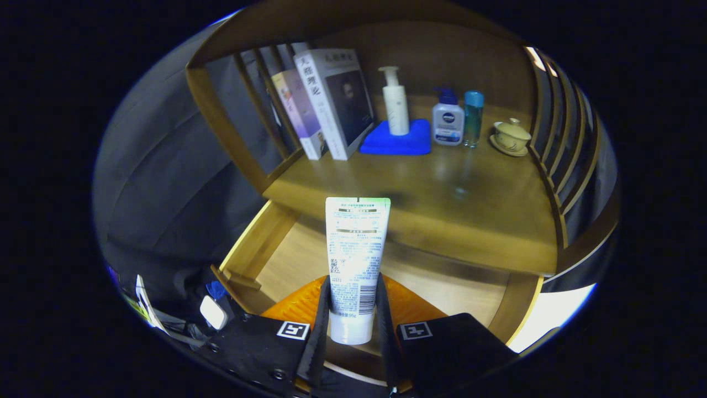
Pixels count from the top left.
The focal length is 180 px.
Which one is farther, camera-wise: the spot at (322, 312) or the spot at (477, 104)?
A) the spot at (477, 104)
B) the spot at (322, 312)
=> A
Which one is farther, camera-wise: the spot at (351, 309) or the spot at (482, 259)?
A) the spot at (351, 309)
B) the spot at (482, 259)
=> B
Which one is farther, camera-wise: the spot at (411, 126) or the spot at (502, 154)?
A) the spot at (502, 154)
B) the spot at (411, 126)
=> B
Range to the spot at (344, 169)?
A) 21.3 cm
B) 32.9 cm
C) 13.8 cm
D) 8.9 cm
=> B
